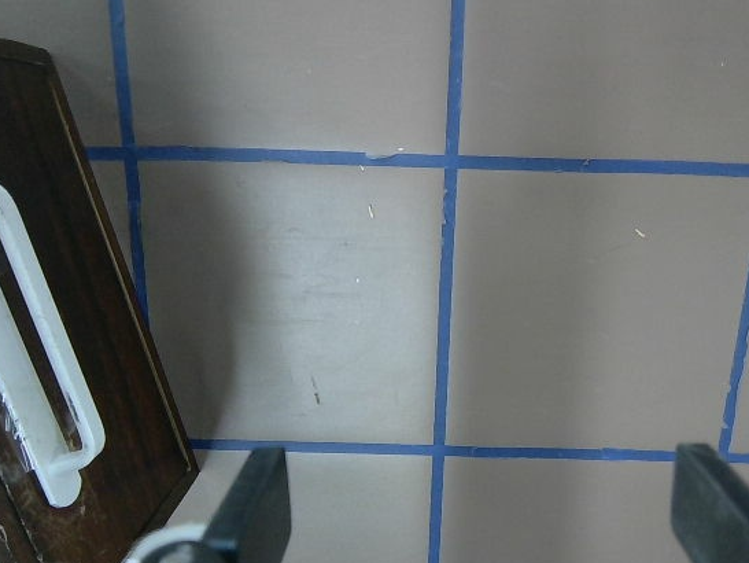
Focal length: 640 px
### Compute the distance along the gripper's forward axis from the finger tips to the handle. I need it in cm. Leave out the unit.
17.5

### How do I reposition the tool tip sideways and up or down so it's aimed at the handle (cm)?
22.4 to the left, 8.8 down

